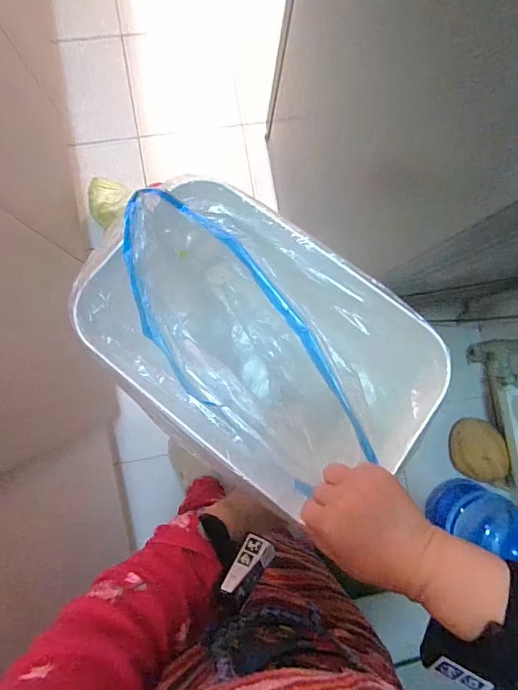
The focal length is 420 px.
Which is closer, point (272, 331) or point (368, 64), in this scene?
point (272, 331)

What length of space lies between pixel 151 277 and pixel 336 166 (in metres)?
0.938

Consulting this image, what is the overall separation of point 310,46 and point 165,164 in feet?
1.627

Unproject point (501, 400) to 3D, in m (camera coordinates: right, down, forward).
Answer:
(0.641, 0.147, 1.110)

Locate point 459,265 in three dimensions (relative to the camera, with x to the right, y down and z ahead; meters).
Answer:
(0.529, -0.209, 1.108)

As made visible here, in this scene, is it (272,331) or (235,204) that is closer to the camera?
(235,204)

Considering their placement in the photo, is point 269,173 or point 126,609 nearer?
point 126,609

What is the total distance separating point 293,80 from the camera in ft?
3.654

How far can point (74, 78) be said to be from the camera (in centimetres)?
122.7

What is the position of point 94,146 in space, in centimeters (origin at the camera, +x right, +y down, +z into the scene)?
(-46.2, -55.7, 117.7)

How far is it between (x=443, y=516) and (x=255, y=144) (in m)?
1.180

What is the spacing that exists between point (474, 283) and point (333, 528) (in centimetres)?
97.3

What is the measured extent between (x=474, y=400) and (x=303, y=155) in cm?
87.6

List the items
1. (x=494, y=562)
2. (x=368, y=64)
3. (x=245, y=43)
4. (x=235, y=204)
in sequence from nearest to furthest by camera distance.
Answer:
(x=494, y=562) → (x=235, y=204) → (x=368, y=64) → (x=245, y=43)

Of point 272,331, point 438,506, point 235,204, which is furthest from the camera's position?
point 438,506

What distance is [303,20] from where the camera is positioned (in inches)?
40.00

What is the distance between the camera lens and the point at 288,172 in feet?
3.999

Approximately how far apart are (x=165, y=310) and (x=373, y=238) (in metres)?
0.961

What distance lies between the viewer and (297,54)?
1.049m

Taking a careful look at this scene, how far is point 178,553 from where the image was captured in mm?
386

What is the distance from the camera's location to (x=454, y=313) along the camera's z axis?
3.865 ft

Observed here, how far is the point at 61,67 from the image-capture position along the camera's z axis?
47.64 inches

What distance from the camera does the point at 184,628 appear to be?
36.4 centimetres
